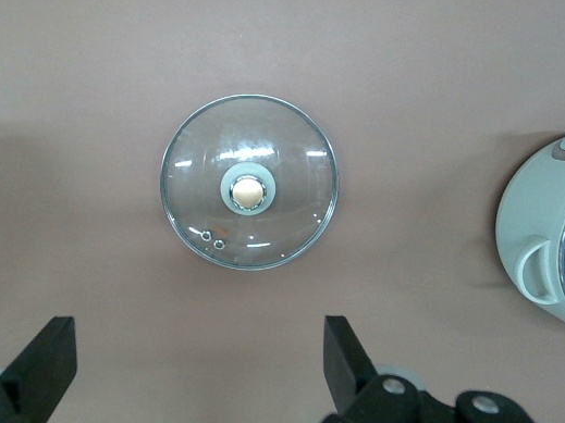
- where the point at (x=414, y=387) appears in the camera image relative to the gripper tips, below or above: Below
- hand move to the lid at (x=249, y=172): Right: 3.9cm, up: 2.0cm, forward: 40.2cm
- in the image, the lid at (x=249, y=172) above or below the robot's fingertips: Above
